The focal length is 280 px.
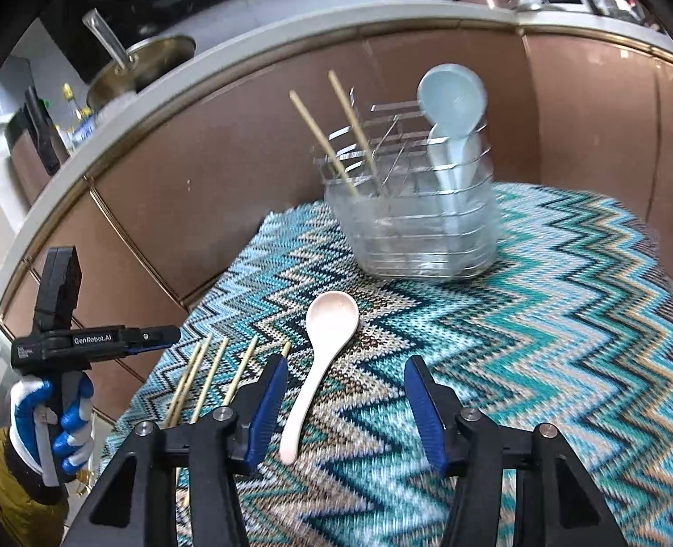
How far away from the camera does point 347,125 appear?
47.3cm

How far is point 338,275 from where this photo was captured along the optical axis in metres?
0.30

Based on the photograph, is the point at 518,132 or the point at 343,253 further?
the point at 518,132

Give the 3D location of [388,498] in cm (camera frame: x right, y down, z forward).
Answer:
(3.1, 13.4, 12.3)

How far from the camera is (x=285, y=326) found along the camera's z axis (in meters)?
0.27

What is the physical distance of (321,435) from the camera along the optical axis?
17.2 centimetres

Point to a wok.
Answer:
(142, 62)

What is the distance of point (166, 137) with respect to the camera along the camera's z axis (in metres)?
0.36

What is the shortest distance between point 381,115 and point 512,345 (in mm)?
490

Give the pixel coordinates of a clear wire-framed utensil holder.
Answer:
(419, 223)

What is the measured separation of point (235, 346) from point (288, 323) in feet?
0.22

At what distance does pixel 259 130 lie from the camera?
41.9 centimetres

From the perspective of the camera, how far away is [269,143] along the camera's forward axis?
17.26 inches

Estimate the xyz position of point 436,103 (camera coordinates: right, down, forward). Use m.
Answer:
(0.071, -0.125, 0.162)

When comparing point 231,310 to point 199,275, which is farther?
point 199,275

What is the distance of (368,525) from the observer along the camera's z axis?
0.368 ft

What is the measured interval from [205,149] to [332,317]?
37.1 centimetres

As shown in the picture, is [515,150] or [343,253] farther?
[515,150]

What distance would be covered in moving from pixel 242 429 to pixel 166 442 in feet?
0.09
